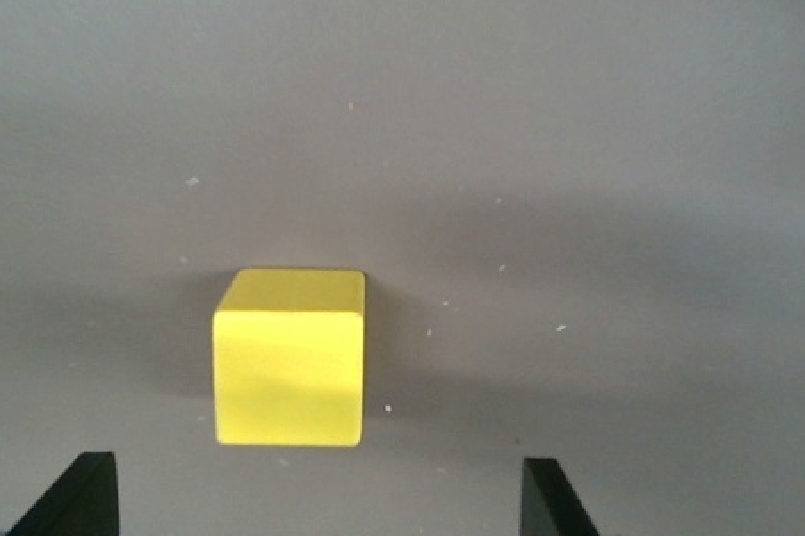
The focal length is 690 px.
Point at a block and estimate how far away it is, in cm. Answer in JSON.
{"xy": [292, 358], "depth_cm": 23.5}
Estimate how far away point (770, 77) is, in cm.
25.7
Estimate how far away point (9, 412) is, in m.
0.293
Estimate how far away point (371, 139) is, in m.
0.264
